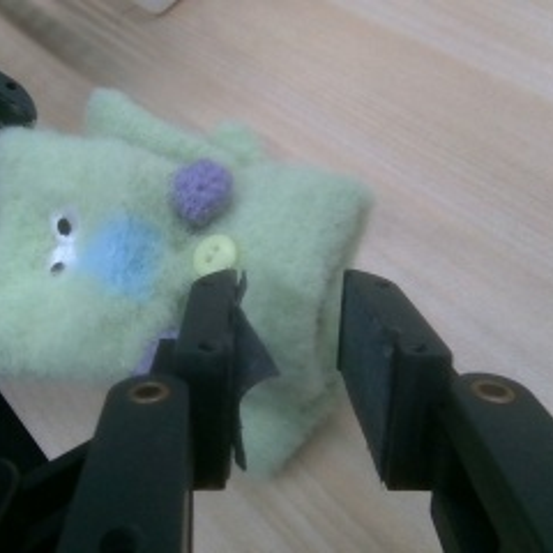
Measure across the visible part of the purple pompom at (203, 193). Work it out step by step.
True size ≈ 1.2 cm
Edges: (171, 193), (231, 193)
Size in the image = 231 − 171 = 60 px
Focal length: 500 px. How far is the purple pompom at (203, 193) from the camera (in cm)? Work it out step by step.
Distance = focal length × true size ÷ size in the image = 500 × 1.2 ÷ 60 = 10.0 cm
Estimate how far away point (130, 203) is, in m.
0.11
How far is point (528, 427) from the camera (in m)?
0.06
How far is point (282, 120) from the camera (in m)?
0.18
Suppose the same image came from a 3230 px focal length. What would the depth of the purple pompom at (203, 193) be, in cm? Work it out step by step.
Distance = focal length × true size ÷ size in the image = 3230 × 1.2 ÷ 60 = 64.6 cm
